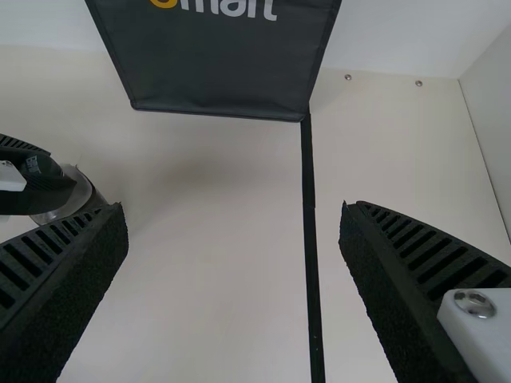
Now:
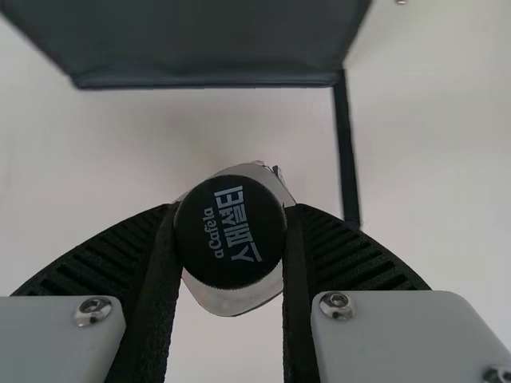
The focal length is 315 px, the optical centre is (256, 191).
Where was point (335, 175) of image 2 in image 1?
[299, 176]
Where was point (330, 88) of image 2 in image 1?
[299, 124]
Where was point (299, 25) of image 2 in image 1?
[279, 80]
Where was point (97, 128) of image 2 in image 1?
[143, 134]
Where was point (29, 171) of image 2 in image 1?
[94, 156]
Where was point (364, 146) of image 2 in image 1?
[319, 159]
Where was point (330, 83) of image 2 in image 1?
[298, 120]
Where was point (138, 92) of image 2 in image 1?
[173, 115]
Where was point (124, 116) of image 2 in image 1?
[162, 129]
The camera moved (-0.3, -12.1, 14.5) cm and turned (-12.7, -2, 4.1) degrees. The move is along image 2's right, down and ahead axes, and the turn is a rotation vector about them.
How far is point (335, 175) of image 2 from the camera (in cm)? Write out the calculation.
Same point in image 1: (299, 176)
Lens distortion: small
Corrected for the turn = (299, 176) rotated by (12.7, 2, -4.1) degrees = (308, 100)
Shift in y = 100 - 175 = -75 px
Pixels from centre = 100 - 191 = -91 px
Depth = (focal length * move down - pixels from centre * move ahead) / shift = (315 * (-12.1) - (-91) * 14.5) / (-75) = (-3811.5 - (-1319.5)) / (-75) = -2492 / (-75) = 33.2 cm
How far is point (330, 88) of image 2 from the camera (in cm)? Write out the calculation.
Same point in image 1: (299, 124)
Lens distortion: small
Corrected for the turn = (299, 124) rotated by (12.7, 2, -4.1) degrees = (306, 42)
Shift in y = 42 - 88 = -46 px
Pixels from centre = 42 - 191 = -149 px
Depth = (focal length * move down - pixels from centre * move ahead) / shift = (315 * (-12.1) - (-149) * 14.5) / (-46) = (-3811.5 - (-2160.5)) / (-46) = -1651 / (-46) = 35.9 cm
